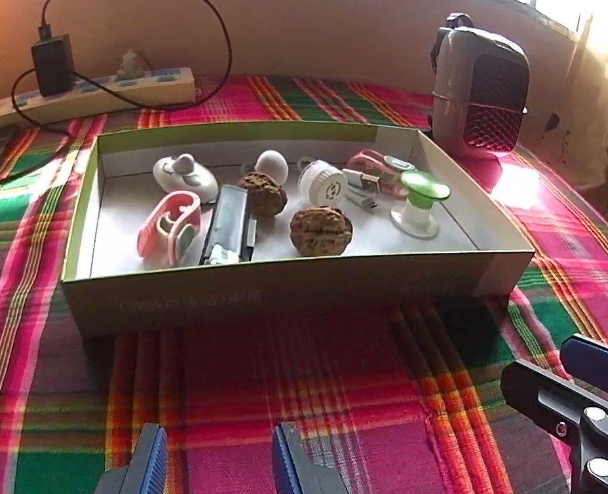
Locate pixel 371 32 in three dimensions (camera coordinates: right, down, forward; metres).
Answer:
(0.111, -0.313, 0.524)

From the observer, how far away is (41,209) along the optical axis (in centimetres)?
22.7

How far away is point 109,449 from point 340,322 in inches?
4.53

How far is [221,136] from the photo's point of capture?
26.8 cm

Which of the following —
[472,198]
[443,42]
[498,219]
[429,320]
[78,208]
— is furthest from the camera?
[443,42]

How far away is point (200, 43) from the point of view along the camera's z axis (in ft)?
1.579

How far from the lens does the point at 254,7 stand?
18.50 inches

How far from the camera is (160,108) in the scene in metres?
0.381

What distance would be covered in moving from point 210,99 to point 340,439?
1.263 feet

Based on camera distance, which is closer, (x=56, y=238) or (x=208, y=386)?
(x=208, y=386)

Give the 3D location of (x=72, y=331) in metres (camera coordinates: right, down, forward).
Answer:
(-0.104, 0.035, 0.157)

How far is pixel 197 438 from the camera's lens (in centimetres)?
13.0

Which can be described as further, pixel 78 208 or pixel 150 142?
pixel 150 142

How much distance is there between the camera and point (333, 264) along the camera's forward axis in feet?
0.549

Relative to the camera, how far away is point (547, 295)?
0.235 m

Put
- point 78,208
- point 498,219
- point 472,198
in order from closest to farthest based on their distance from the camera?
point 78,208 → point 498,219 → point 472,198

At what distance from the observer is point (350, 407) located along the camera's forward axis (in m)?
0.151

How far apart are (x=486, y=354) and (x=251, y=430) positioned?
125mm

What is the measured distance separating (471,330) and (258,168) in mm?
156

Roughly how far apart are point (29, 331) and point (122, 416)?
0.224 feet

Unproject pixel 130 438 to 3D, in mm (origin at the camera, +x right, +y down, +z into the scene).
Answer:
(-62, 69, 124)

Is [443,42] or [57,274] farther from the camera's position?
[443,42]

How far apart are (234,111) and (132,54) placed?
0.149 metres
